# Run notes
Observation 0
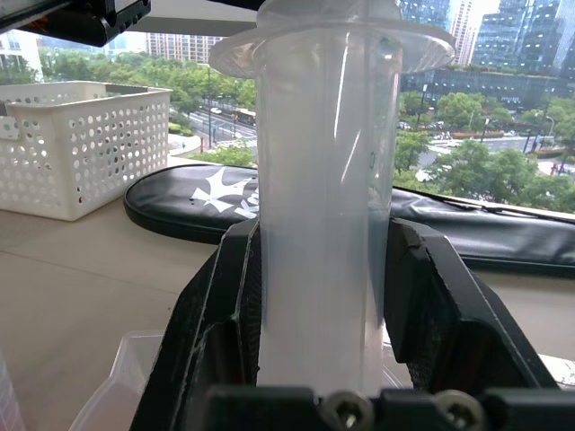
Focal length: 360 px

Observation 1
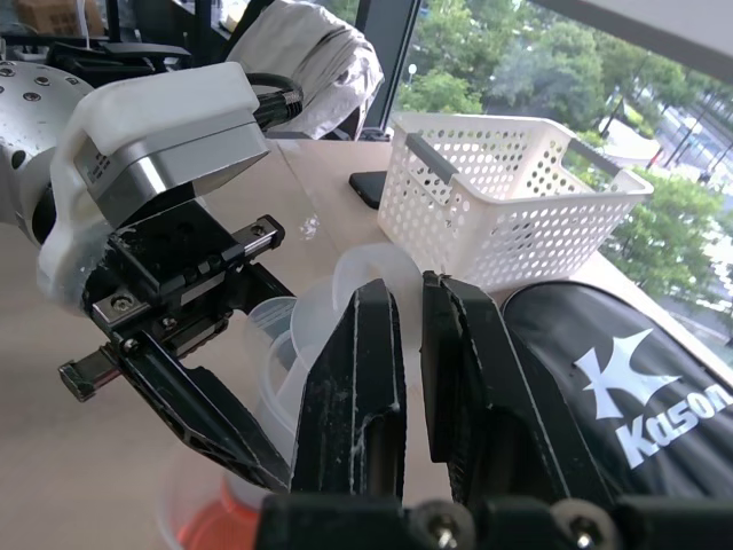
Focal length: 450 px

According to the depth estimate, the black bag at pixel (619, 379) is 34.6 cm from the camera.
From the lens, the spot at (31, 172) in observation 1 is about 16.3 cm away.
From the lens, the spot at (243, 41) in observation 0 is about 8.3 cm away.
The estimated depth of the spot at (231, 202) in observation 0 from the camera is 37.8 cm.
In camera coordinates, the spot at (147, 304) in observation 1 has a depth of 15.4 cm.
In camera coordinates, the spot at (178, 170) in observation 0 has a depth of 44.7 cm.
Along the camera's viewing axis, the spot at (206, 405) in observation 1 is 13.9 cm out.
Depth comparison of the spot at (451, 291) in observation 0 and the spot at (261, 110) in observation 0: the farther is the spot at (261, 110) in observation 0.
